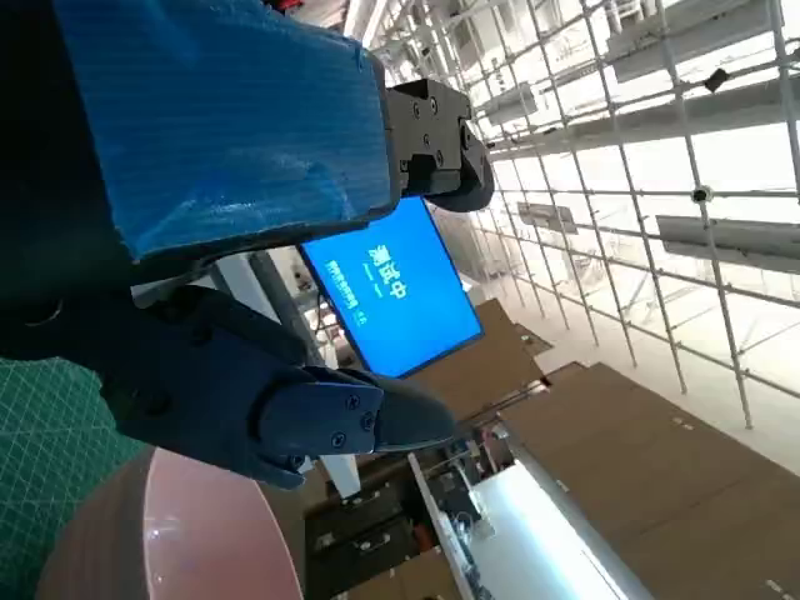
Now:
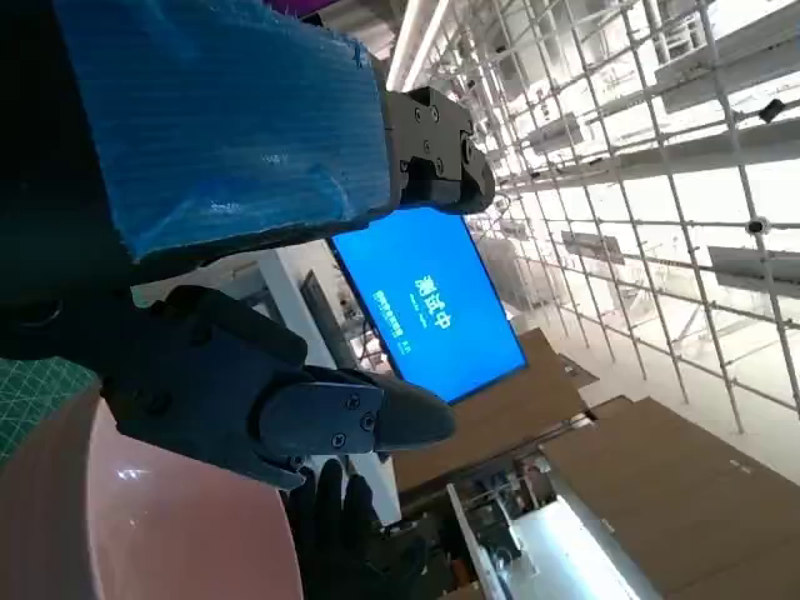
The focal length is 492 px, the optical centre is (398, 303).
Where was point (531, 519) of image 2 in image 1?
[491, 483]
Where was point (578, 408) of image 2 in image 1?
[534, 375]
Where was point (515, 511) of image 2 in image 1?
[475, 477]
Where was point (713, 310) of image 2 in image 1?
[660, 277]
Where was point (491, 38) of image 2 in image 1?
[445, 3]
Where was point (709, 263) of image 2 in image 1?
[656, 231]
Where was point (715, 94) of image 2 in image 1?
[664, 63]
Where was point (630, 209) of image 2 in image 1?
[583, 179]
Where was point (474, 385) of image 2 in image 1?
[431, 355]
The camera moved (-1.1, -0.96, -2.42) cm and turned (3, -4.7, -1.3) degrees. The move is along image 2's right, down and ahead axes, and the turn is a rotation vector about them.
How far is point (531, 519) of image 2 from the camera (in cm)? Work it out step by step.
In image 1: (491, 483)
Lens distortion: small
With the camera's turn undone = (491, 483) rotated by (-3, 4.7, 1.3) degrees = (531, 519)
Parallax in x = 531 - 531 = 0 px, too small to triangulate
Estimated depth ≈ 321.3 cm
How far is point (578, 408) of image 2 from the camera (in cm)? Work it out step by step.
In image 1: (534, 375)
Lens distortion: small
With the camera's turn undone = (534, 375) rotated by (-3, 4.7, 1.3) degrees = (578, 408)
Parallax in x = 578 - 578 = 0 px, too small to triangulate
Estimated depth ≈ 376.2 cm
